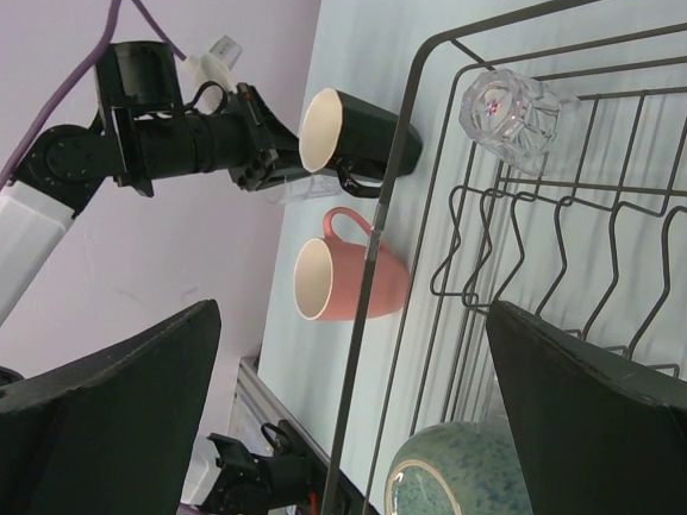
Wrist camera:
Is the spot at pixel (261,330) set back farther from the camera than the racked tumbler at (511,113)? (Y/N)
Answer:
Y
